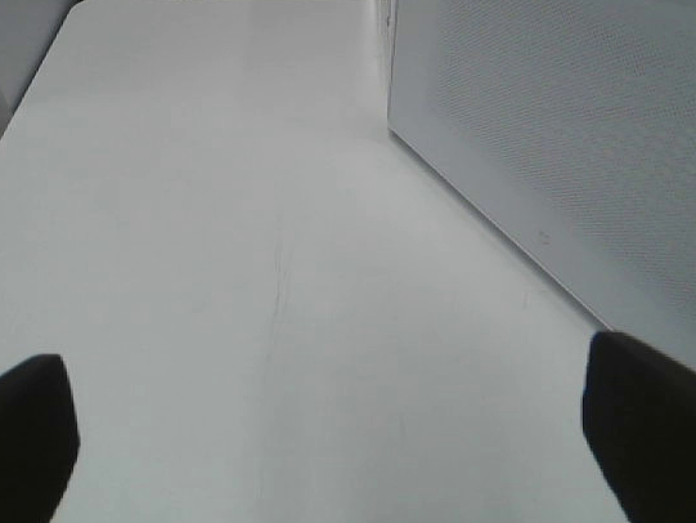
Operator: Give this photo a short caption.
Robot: Pale surface beside a finely patterned panel
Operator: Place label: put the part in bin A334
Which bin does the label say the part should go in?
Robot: The label says the part should go in bin A334.
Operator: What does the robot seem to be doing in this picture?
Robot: No clear task can be made out, as the open gripper is just facing a plain pale surface.
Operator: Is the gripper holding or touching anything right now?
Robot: Nothing that can be seen
Operator: Checking: how far is the spot located at (582, 120) from the spot at (674, 156), in millimetres? No need to be exact.
Robot: 60 millimetres
Operator: If I'm looking through this camera, how far away is the spot located at (582, 120), in millimetres? No need to be exact.
Robot: 370 millimetres
